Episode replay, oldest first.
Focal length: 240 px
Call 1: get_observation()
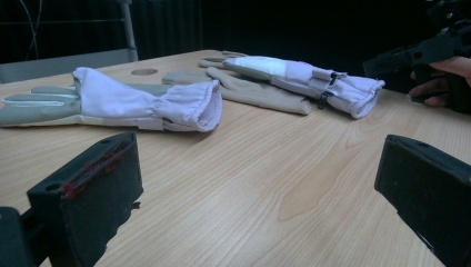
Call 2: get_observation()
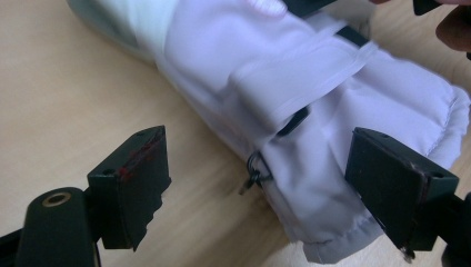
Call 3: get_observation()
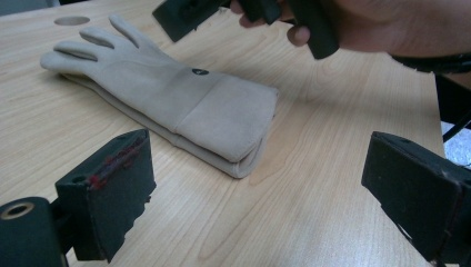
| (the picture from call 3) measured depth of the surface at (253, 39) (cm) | 38.1 |
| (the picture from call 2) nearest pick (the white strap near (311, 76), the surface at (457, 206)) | surface at (457, 206) |
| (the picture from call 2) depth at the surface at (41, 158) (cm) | 14.0 |
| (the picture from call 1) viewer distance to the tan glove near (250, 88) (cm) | 36.5 |
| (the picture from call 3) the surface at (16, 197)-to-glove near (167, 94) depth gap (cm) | 4.9 |
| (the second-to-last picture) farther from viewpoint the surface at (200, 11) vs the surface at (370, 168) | surface at (200, 11) |
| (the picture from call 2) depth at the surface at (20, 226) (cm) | 11.5 |
